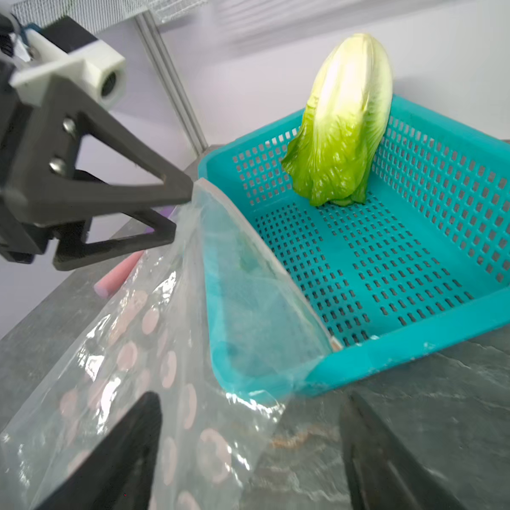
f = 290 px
fingertip-to-teal basket located at (481, 236) distance (cm)	27
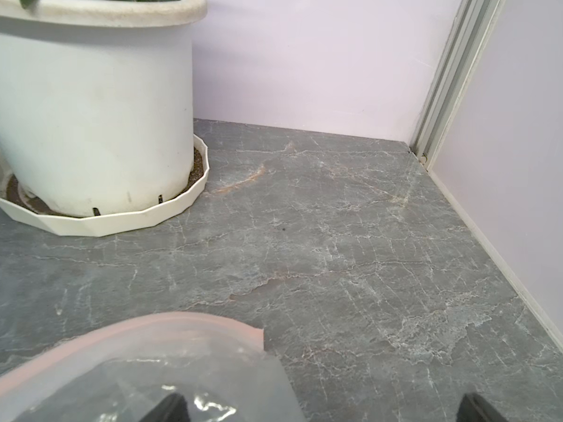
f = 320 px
fingertip-to-round white plastic pot located at (74, 70) distance (cm)	21
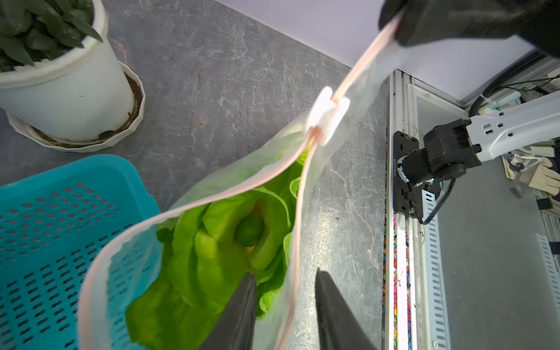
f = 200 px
fingertip-to-round white plastic pot located at (68, 95) distance (cm)	31
